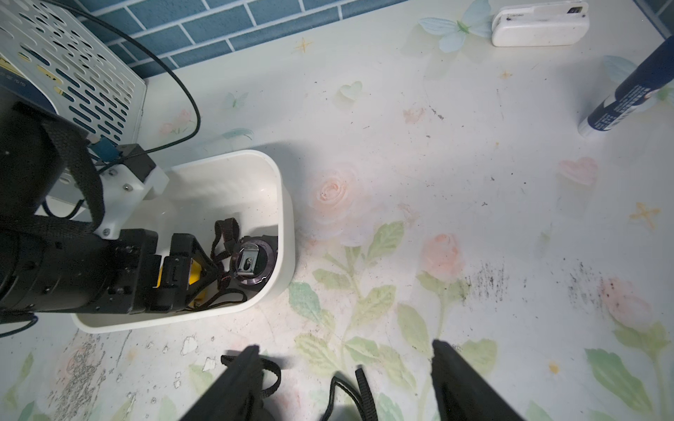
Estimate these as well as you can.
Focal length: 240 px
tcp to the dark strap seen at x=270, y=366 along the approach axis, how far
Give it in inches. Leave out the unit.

3.8

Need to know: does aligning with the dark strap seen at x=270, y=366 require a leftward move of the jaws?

Yes.

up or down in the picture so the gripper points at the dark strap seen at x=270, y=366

down

